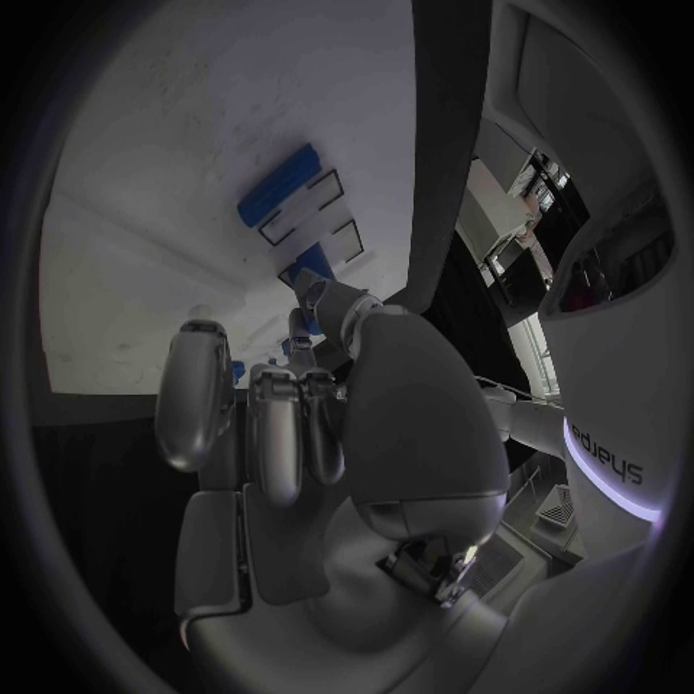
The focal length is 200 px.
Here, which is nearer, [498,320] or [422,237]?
[422,237]

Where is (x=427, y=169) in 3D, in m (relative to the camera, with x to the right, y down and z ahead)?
(0.071, -0.117, 0.127)

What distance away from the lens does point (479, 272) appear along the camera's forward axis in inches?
46.10

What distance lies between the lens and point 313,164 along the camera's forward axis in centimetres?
8.5

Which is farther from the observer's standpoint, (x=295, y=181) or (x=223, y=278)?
(x=223, y=278)

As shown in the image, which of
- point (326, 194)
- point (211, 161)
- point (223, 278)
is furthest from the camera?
point (223, 278)

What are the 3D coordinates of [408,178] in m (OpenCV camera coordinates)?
(0.053, -0.108, 0.129)

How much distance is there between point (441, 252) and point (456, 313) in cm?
112.9

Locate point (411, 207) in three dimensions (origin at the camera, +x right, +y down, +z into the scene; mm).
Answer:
(66, -105, 160)

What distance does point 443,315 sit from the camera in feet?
4.061

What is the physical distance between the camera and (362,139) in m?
0.091

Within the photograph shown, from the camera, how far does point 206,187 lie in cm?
7.3

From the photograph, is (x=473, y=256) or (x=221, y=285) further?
(x=473, y=256)

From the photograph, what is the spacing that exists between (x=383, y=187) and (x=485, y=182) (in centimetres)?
156.3

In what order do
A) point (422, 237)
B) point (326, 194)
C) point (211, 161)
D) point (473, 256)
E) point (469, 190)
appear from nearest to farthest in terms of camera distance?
point (211, 161), point (326, 194), point (422, 237), point (469, 190), point (473, 256)

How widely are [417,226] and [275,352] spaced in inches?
9.43

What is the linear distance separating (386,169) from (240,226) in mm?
105

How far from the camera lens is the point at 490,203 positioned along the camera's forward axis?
38.25 inches

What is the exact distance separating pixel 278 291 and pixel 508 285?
5.367 feet

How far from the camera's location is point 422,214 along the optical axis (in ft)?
0.580

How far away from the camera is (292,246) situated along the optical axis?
0.130m

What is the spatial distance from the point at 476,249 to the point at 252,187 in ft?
5.149

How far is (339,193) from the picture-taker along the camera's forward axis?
110 mm
